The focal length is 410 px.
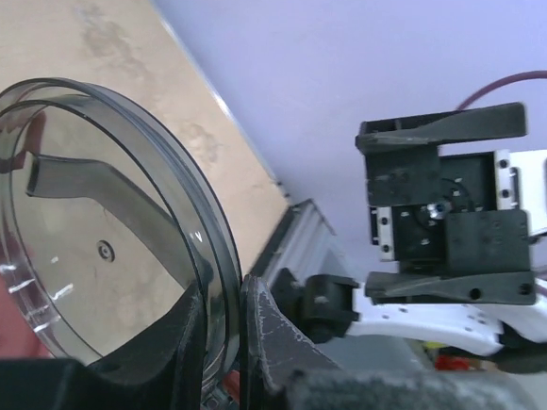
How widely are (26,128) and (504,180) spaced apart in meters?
0.283

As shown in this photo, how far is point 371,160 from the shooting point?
0.945 feet

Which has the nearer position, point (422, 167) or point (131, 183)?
point (131, 183)

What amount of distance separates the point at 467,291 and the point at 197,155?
1.588 feet

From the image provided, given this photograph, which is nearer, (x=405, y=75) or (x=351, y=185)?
(x=405, y=75)

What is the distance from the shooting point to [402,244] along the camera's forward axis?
0.966 feet

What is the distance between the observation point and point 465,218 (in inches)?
10.84

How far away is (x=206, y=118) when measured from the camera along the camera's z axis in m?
0.701

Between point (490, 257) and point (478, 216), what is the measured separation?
2.8cm

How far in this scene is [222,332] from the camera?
13.5 centimetres

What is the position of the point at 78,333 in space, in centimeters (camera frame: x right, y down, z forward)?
(-9.6, 6.3, 19.4)

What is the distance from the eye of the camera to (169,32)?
0.699 m

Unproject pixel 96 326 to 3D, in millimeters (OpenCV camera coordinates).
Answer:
(-86, 59, 190)

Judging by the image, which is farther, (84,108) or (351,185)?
(351,185)

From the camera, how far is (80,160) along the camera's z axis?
0.165m

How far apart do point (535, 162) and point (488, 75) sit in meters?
0.404

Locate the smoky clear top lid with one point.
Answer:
(101,259)

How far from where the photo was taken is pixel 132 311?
0.596 ft
